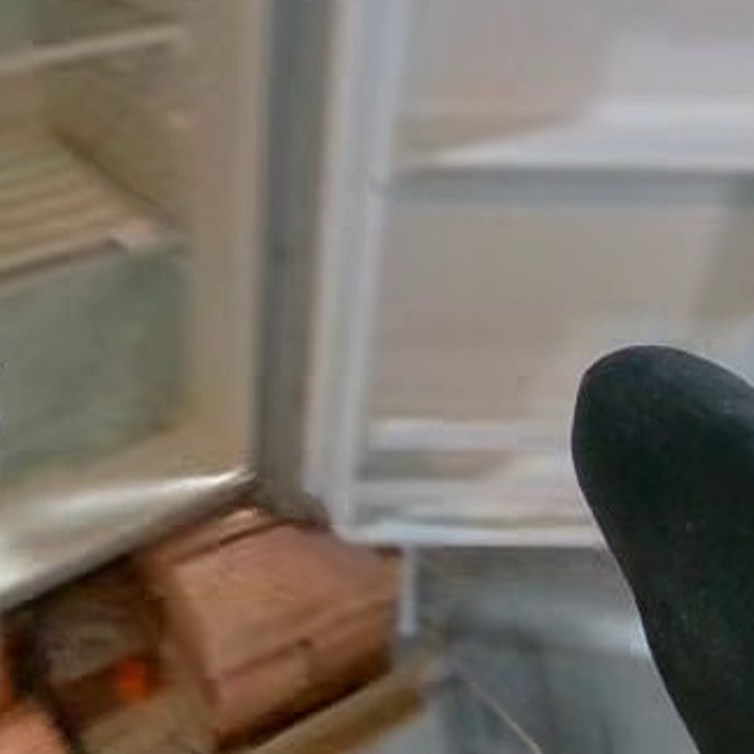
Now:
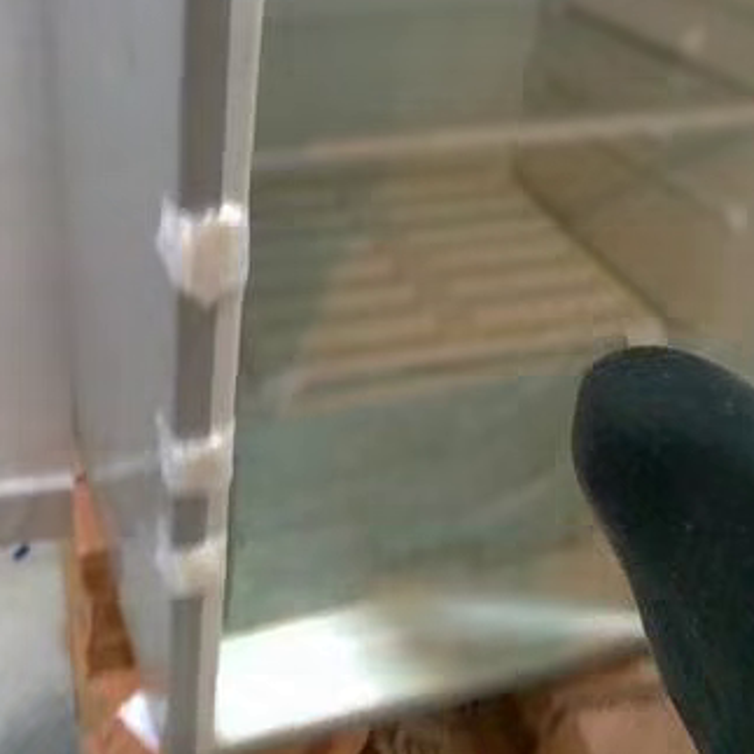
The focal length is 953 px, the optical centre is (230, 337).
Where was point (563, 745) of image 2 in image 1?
[173, 598]
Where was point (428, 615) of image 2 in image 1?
[30, 515]
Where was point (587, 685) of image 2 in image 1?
[185, 543]
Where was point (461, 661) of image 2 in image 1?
[58, 546]
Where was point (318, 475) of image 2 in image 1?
out of view
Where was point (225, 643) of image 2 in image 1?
out of view
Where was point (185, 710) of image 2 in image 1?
out of view
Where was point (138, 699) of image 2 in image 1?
out of view
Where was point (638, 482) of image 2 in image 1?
on the gripper
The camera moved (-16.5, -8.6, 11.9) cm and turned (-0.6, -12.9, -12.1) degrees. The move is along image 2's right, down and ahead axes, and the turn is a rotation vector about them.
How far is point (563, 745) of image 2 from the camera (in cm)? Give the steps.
In image 1: (173, 598)
Lens distortion: small
With the camera's turn undone = (173, 598) rotated by (0.6, 12.9, 12.1) degrees = (334, 594)
Shift in x = 334 − 563 = -229 px
Pixels from centre = 334 − 230 = 104 px
Depth = (focal length × move right − pixels from centre × move ahead) ÷ shift = (953 × (-16.5) − 104 × 11.9) ÷ (-229) = (-15724.5 − 1237.6) ÷ (-229) = -16962.1 ÷ (-229) = 74.1 cm
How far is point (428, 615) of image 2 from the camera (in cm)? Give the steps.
In image 1: (30, 515)
Lens distortion: small
With the camera's turn undone = (30, 515) rotated by (0.6, 12.9, 12.1) degrees = (215, 478)
Shift in x = 215 − 428 = -213 px
Pixels from centre = 215 − 230 = -15 px
Depth = (focal length × move right − pixels from centre × move ahead) ÷ shift = (953 × (-16.5) − (-15) × 11.9) ÷ (-213) = (-15724.5 − (-178.5)) ÷ (-213) = -15546 ÷ (-213) = 73.0 cm
